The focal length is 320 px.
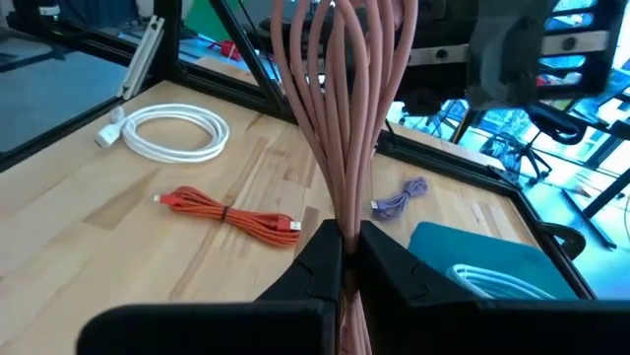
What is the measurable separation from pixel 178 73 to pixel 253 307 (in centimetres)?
63.9

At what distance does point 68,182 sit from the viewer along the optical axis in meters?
0.339

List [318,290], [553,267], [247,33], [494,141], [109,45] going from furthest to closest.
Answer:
[494,141] → [109,45] → [247,33] → [553,267] → [318,290]

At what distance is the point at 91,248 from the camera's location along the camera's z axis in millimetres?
291

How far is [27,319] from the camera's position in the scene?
23.4cm

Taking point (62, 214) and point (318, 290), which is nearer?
point (318, 290)

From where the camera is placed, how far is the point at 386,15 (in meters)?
0.090

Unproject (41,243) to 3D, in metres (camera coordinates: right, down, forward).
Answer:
(-0.249, 0.058, 0.281)

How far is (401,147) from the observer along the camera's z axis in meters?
0.639

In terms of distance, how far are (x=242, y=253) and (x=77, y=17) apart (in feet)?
1.987

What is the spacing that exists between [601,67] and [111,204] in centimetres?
41.1

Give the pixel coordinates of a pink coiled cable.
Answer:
[340, 109]

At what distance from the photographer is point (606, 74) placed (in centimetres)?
15.7

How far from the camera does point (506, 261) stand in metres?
0.394

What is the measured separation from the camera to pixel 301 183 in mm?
467

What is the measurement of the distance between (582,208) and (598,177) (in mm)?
940

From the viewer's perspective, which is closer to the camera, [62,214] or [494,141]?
[62,214]

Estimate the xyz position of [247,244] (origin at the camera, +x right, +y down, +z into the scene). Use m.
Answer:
(-0.082, 0.072, 0.352)
